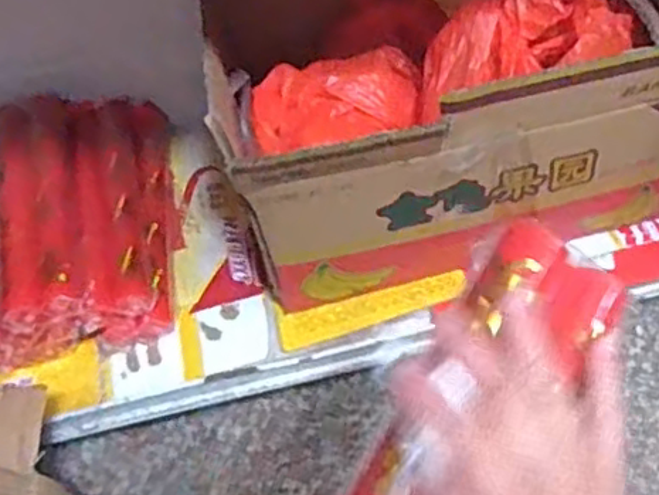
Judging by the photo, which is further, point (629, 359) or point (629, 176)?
point (629, 359)

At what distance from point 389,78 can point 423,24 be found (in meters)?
0.112

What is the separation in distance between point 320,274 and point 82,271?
23.3 centimetres

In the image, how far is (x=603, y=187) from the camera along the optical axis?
732 mm

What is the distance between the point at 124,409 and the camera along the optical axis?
80.7cm

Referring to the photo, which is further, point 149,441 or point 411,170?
point 149,441

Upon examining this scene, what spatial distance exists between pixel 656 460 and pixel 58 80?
0.825 m

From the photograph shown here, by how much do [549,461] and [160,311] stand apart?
2.018 ft

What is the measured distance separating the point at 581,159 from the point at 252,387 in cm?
38.0

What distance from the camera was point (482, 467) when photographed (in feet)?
0.902

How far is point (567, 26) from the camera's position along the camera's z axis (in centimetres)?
66.8

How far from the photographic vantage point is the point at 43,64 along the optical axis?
101.4 cm

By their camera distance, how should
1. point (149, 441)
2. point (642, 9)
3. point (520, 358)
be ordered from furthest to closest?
point (149, 441)
point (642, 9)
point (520, 358)

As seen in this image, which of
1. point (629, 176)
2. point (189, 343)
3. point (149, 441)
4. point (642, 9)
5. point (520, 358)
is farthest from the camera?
point (149, 441)

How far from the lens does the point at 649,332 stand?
2.898ft

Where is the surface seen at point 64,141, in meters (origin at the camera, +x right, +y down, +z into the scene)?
(-0.284, -0.117, 0.922)

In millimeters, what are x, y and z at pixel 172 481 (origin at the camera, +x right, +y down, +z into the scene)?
(-160, 244, 886)

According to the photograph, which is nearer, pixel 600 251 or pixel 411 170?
pixel 411 170

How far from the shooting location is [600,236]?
31.59 inches

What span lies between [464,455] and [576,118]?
0.443 m

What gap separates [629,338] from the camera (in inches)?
34.81

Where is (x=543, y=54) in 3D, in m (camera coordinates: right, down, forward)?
(0.187, -0.169, 0.675)

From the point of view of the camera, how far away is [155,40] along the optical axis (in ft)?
3.332
